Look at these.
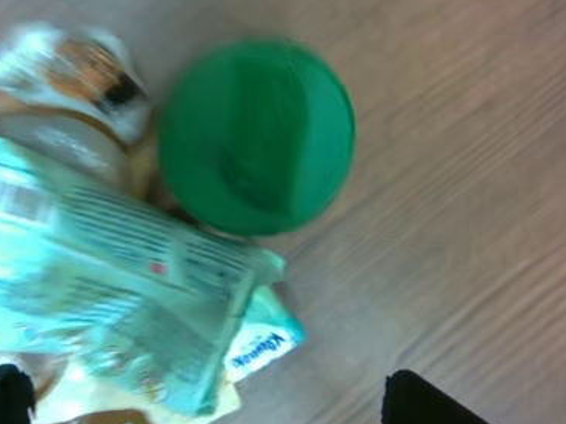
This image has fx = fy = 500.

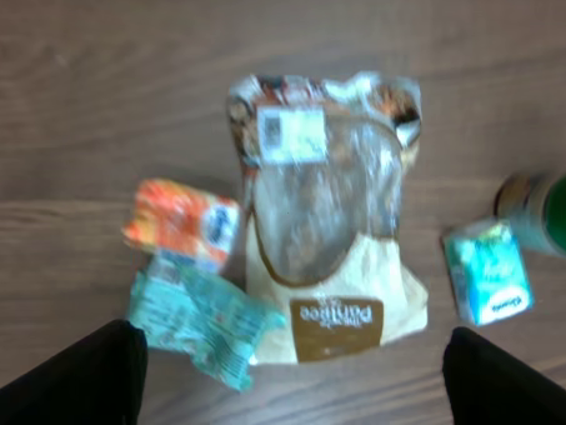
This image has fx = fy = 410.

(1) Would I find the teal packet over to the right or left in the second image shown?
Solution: right
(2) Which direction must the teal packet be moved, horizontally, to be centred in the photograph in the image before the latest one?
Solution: right
